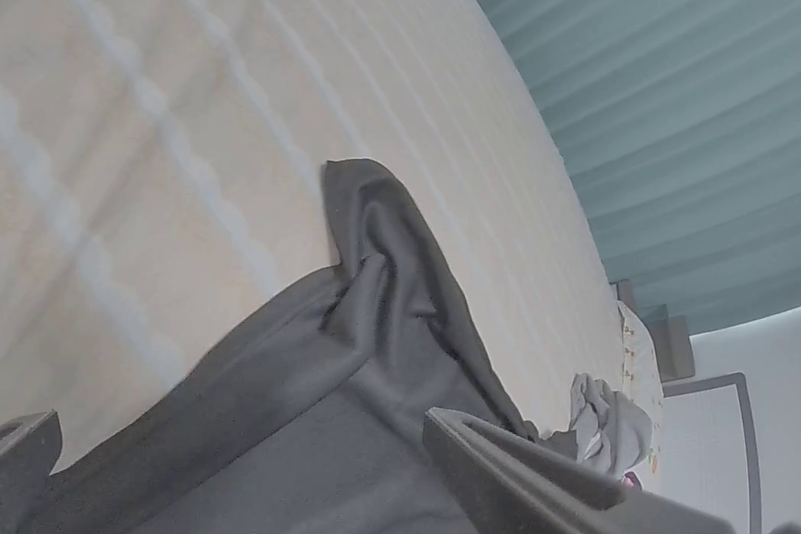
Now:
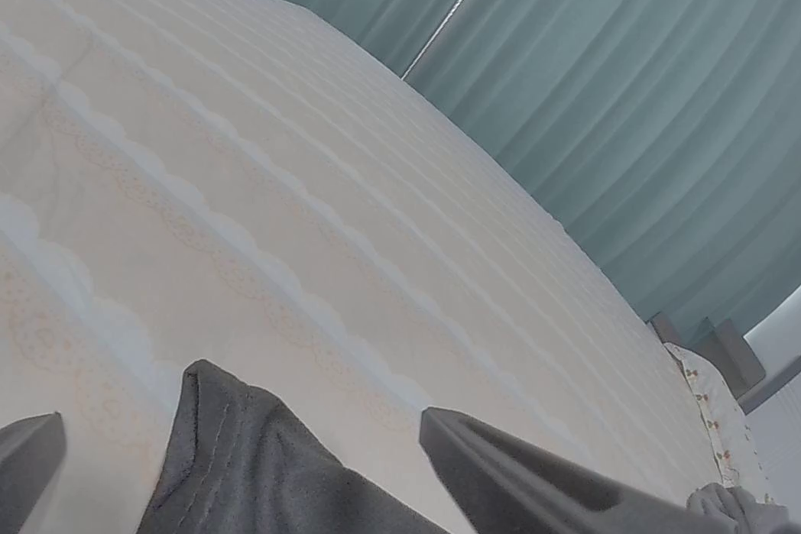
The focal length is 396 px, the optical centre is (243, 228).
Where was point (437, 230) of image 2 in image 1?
[451, 99]
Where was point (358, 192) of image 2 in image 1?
[410, 58]
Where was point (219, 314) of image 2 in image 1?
[343, 77]
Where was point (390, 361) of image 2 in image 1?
[405, 132]
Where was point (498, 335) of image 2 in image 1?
[467, 164]
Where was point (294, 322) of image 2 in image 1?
[370, 94]
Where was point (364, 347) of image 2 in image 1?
[396, 120]
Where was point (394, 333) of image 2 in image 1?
[410, 124]
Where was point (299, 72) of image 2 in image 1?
out of view
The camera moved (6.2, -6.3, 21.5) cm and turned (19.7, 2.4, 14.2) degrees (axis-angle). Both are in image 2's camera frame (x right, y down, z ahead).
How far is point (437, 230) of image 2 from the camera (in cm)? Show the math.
Same point in image 1: (451, 99)
Lens distortion: too large to triangulate
Depth by eye ~ 32.2 cm
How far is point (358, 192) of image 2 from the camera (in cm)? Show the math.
Same point in image 1: (410, 58)
Lens distortion: too large to triangulate
Depth by eye ~ 28.8 cm
